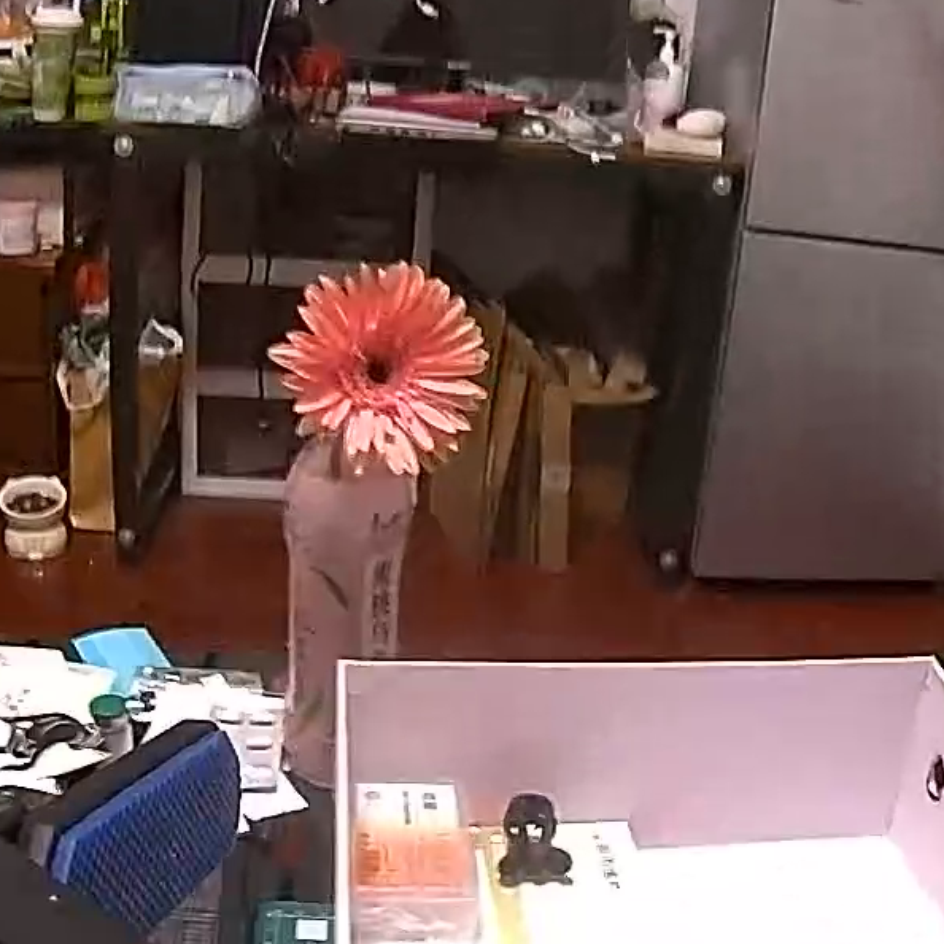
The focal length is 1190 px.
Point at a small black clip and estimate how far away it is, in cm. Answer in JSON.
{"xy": [534, 860], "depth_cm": 50.7}
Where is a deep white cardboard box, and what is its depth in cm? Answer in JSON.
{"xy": [835, 911], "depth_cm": 54.0}
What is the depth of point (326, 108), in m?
1.755
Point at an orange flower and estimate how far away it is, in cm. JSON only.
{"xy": [385, 358], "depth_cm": 53.1}
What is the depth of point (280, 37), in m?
1.888
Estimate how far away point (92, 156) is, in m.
1.845
